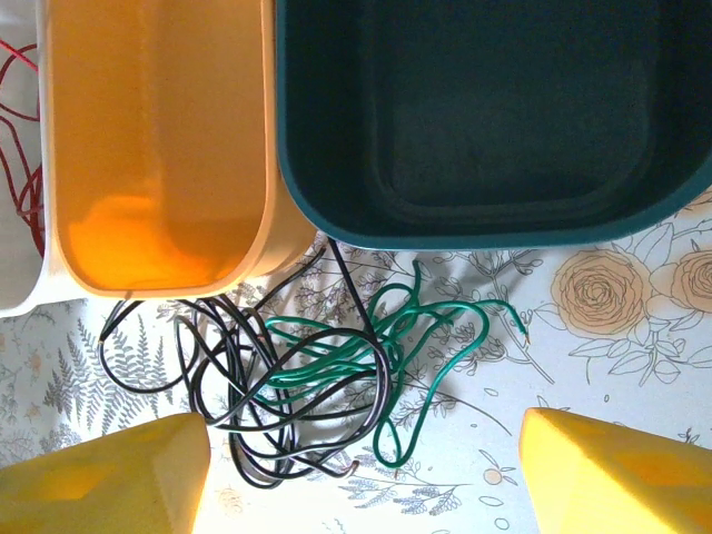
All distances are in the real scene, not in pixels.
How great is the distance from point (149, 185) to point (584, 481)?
314 millimetres

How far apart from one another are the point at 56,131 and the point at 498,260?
0.266 meters

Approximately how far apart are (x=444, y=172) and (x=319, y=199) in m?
0.070

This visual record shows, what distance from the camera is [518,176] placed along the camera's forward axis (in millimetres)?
205

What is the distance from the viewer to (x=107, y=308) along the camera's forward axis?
0.335 m

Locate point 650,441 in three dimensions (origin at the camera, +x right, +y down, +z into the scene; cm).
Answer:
(4.9, 3.0, 7.3)

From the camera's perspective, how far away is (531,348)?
205 millimetres

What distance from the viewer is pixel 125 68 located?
0.296 metres

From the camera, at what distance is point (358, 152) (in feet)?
0.761

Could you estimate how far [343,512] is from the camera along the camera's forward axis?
24.8 centimetres

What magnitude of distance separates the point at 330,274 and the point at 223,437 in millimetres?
136

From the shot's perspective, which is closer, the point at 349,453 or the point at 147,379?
the point at 349,453

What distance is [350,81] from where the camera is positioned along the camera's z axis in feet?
0.758

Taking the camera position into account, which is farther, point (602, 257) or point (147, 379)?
point (147, 379)

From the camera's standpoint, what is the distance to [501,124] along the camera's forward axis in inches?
8.20

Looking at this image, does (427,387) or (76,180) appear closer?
(427,387)

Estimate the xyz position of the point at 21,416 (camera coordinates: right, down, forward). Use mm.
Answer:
(-302, 134, 385)
